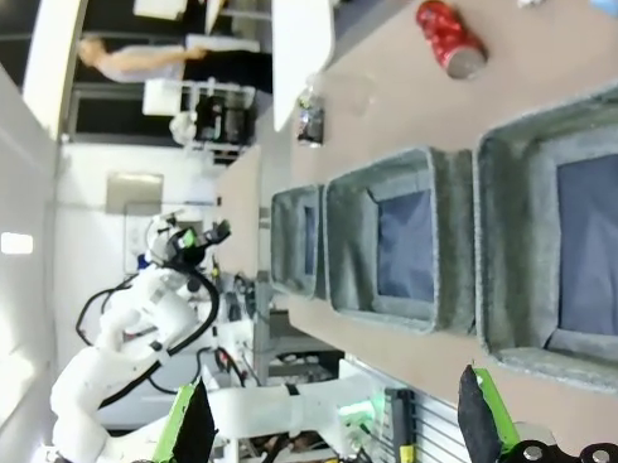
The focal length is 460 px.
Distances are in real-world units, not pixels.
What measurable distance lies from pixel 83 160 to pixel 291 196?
5.188 m

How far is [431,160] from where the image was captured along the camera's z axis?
1.627 feet

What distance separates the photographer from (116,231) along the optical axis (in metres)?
5.484

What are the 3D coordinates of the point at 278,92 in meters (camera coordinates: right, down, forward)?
(-0.128, -0.583, 1.882)

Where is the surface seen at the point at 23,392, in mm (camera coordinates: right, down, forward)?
(-2743, 1494, 3638)

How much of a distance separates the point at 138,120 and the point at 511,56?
19.062 ft

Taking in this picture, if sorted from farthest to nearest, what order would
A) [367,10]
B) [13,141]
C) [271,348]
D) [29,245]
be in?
[29,245] > [13,141] > [367,10] > [271,348]

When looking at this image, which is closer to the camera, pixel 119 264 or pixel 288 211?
pixel 288 211

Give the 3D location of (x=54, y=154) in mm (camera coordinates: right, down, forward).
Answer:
(-3167, -1012, 5147)

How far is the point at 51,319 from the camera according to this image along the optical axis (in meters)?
5.042

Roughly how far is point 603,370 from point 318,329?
28.80 inches

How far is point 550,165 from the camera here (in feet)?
1.364

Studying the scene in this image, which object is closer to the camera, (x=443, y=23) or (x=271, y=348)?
(x=443, y=23)

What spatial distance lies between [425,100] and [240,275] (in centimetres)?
177.5

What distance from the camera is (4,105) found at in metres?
3.228

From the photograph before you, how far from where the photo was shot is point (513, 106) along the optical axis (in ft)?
1.575

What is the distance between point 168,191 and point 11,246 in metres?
2.356

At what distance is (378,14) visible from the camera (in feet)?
7.966

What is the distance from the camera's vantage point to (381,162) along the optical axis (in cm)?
60.7

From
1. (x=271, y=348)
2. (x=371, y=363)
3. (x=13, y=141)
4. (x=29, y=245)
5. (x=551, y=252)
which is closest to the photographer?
(x=551, y=252)

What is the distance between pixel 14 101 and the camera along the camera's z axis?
347.6cm

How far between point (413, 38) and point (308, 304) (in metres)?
0.637

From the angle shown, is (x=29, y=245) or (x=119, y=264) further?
(x=119, y=264)
